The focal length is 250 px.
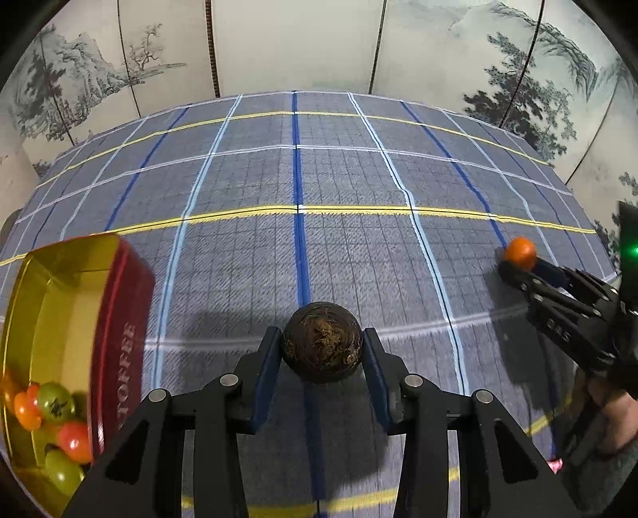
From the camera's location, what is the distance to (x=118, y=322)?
10.7 cm

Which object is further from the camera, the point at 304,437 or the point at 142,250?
the point at 142,250

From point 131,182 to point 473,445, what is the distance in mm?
363

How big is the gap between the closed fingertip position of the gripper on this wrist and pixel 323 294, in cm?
3.7

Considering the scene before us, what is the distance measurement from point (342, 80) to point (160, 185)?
68.0 centimetres

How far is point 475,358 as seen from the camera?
14.2 centimetres

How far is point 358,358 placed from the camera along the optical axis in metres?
0.102

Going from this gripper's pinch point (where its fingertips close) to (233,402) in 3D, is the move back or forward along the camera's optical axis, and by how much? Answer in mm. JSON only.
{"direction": "back", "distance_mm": 65}

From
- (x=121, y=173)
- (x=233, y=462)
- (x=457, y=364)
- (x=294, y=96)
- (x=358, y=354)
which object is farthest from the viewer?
(x=294, y=96)

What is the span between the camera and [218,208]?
0.647 ft

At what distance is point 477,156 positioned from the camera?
299 mm

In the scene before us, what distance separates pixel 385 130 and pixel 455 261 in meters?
0.223

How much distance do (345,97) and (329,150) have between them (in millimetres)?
212

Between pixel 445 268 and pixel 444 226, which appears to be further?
pixel 444 226

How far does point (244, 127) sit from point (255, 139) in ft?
0.151

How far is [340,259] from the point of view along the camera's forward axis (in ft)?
0.586

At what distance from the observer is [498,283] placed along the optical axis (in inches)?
6.95

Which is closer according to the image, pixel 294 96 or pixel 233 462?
pixel 233 462

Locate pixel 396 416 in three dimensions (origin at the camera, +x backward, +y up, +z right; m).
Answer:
(-0.061, -0.044, 0.023)

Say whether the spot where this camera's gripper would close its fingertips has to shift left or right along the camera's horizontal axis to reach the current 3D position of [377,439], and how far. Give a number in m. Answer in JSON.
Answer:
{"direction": "right", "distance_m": 0.034}

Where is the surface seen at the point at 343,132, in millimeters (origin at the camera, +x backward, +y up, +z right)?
(-283, 179, 32)

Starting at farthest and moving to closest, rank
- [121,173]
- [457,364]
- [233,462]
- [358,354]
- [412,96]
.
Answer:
[412,96]
[121,173]
[457,364]
[358,354]
[233,462]

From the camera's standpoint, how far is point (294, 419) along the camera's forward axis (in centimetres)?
12.0

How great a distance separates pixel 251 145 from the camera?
256 millimetres

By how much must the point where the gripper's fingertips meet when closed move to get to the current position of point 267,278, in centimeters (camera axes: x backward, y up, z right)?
(-3.6, 2.9, -3.6)

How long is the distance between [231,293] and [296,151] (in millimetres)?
178

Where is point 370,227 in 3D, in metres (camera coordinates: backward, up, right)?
(-0.198, 0.035, 0.042)
